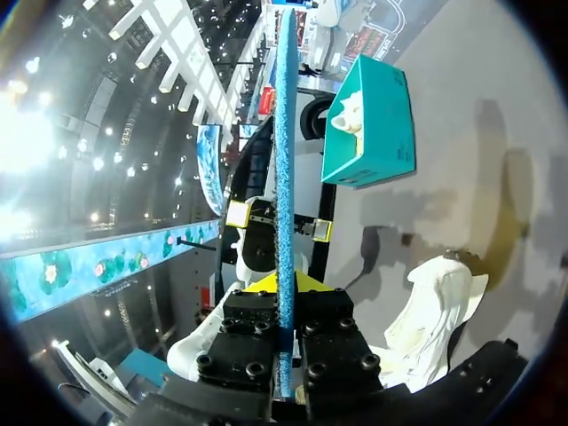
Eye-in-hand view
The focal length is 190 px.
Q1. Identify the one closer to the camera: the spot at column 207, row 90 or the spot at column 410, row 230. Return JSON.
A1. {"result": "spot at column 410, row 230"}

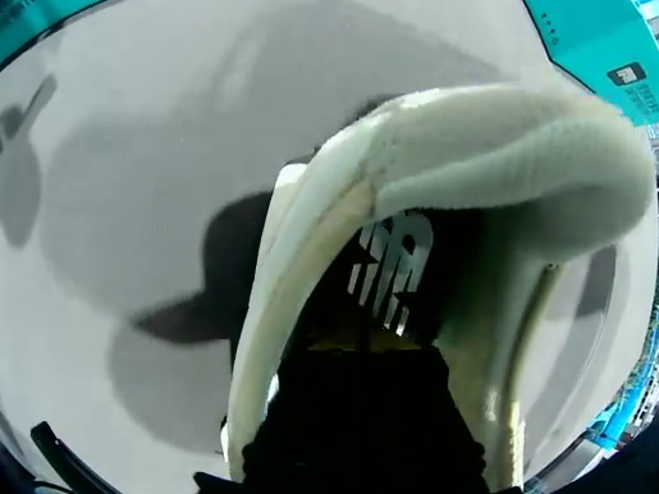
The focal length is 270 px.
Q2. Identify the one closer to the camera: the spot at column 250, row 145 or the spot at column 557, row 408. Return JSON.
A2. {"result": "spot at column 250, row 145"}

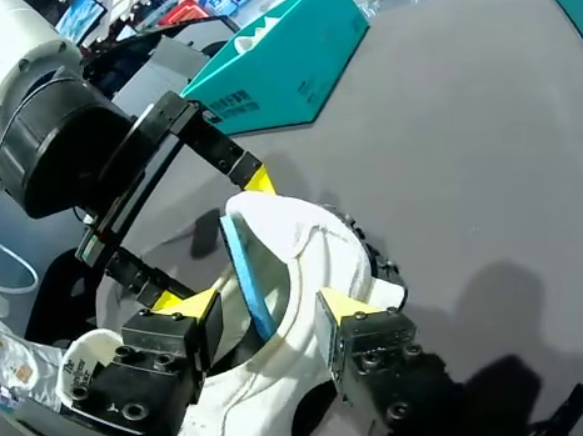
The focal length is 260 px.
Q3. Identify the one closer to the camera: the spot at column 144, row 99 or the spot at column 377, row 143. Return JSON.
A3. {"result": "spot at column 377, row 143"}

